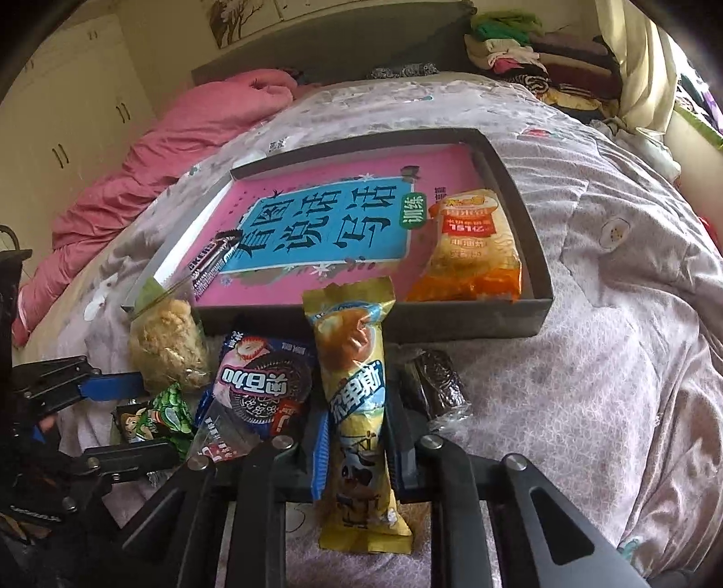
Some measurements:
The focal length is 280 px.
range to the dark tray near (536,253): 4.5 inches
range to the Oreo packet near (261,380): 4.7 inches
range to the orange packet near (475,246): 4.4 inches
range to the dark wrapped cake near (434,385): 4.0 inches
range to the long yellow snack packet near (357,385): 3.6 inches
